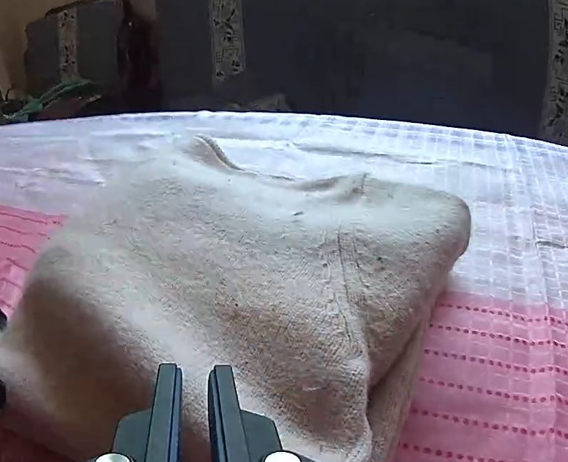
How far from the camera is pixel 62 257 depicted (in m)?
0.19

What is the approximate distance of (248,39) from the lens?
4.118 feet

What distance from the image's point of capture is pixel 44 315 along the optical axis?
17.4 cm

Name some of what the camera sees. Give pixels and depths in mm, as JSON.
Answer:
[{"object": "dark headboard", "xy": [393, 43], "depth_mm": 1073}]

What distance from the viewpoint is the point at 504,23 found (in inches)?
36.58

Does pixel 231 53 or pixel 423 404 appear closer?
pixel 423 404

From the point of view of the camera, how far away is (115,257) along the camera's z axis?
19.4 centimetres

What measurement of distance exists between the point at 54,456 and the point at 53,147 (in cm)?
47.5

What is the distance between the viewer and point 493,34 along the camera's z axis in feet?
3.12

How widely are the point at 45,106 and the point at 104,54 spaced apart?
0.37 meters

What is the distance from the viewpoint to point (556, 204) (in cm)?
34.1

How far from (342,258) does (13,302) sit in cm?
23.9

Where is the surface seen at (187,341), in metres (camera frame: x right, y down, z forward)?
(-0.036, 0.041, 0.159)

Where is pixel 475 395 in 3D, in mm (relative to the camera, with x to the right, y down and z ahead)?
(102, 80, 201)

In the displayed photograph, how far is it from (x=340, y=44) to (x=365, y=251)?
42.53 inches

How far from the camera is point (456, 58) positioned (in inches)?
40.05

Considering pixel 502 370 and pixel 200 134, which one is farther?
pixel 200 134

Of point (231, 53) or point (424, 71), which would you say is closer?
point (424, 71)
